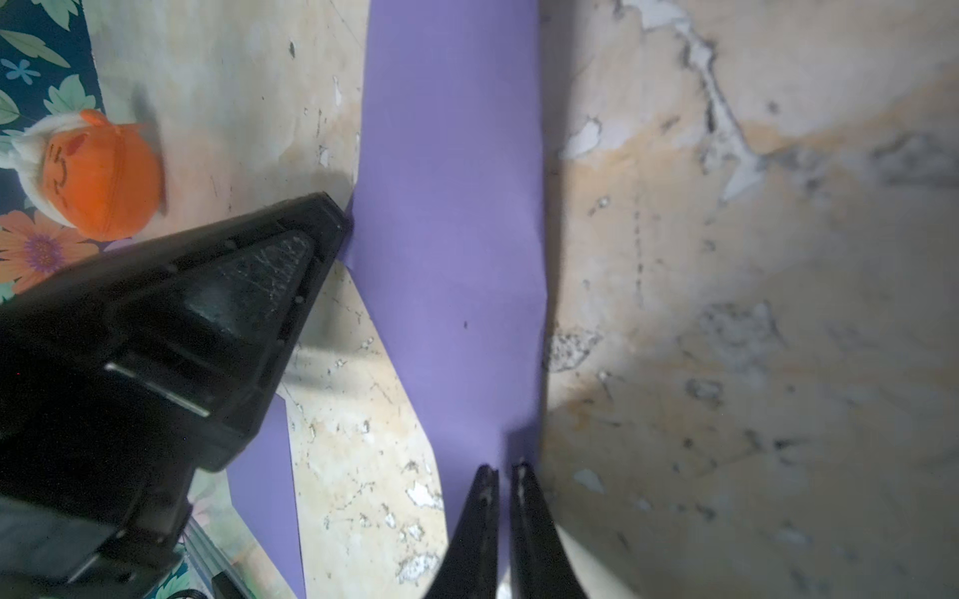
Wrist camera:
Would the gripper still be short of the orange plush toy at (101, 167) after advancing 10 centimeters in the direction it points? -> Yes.
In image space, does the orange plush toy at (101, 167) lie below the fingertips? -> No.
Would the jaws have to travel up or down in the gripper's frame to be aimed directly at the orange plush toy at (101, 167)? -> Up.
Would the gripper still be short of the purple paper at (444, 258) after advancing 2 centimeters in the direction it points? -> Yes.
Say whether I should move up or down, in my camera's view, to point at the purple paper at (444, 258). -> Up.
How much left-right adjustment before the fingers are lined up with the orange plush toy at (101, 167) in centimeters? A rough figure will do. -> Left: 30 centimeters.
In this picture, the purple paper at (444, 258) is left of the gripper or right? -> Left.
